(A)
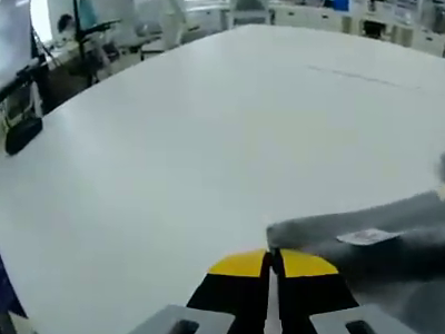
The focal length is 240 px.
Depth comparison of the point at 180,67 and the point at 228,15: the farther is the point at 228,15.
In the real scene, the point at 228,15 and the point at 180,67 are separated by 2.368 m, point to point.
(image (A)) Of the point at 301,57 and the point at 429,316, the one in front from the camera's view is the point at 429,316.
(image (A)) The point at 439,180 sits 0.160 m from the camera.
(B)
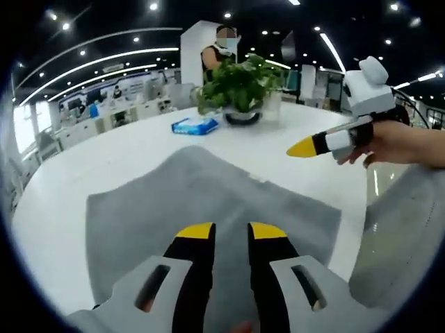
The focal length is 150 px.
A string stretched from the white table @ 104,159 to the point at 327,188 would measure 0.644 m.
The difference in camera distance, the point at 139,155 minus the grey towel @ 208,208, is 0.191 m.
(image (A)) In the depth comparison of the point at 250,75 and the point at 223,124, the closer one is the point at 223,124.
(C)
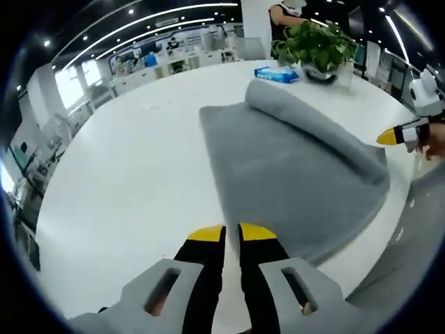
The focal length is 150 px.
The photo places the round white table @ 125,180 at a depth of 0.211 m.
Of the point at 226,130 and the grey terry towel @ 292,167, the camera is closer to the grey terry towel @ 292,167.
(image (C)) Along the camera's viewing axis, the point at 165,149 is 0.257 m out.
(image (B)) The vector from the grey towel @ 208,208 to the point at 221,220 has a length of 0.026 m.
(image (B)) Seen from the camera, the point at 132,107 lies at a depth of 2.180 m.
